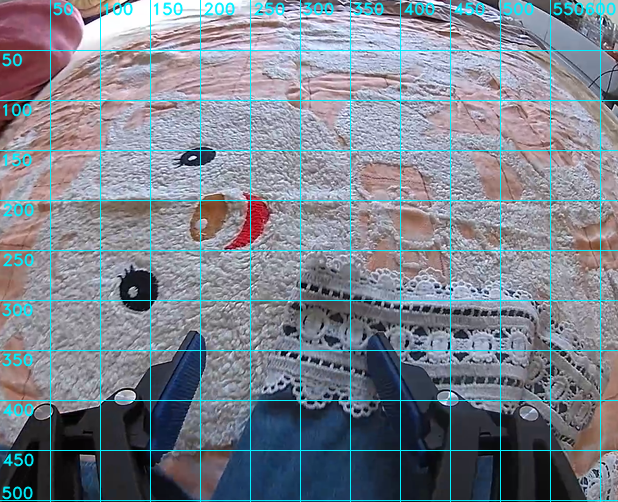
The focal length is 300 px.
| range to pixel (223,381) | 12.6 cm |
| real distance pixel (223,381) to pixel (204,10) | 83.7 cm |
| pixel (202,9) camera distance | 56.5 cm |
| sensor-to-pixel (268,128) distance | 22.5 cm |
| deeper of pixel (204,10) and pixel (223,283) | pixel (204,10) |
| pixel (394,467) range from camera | 9.3 cm |
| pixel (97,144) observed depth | 24.3 cm |
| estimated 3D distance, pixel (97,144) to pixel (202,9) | 61.9 cm |
